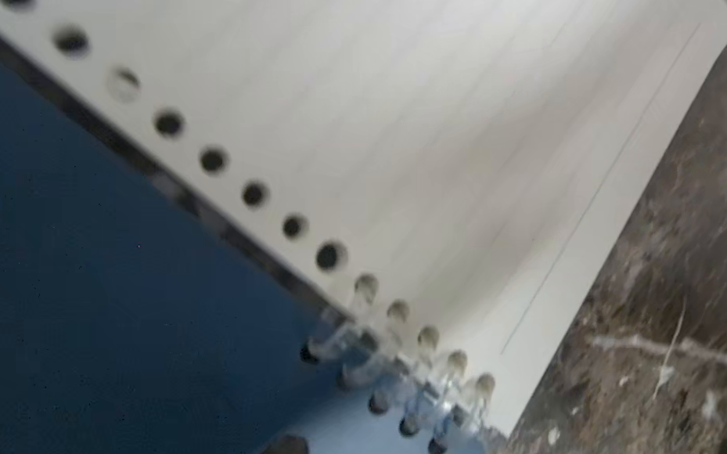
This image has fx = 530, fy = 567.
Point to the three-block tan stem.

can't see any three-block tan stem

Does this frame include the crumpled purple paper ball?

no

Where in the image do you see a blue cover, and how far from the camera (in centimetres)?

<8, 267>, 11.0 centimeters

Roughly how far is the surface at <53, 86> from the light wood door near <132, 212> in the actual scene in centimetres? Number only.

not in view

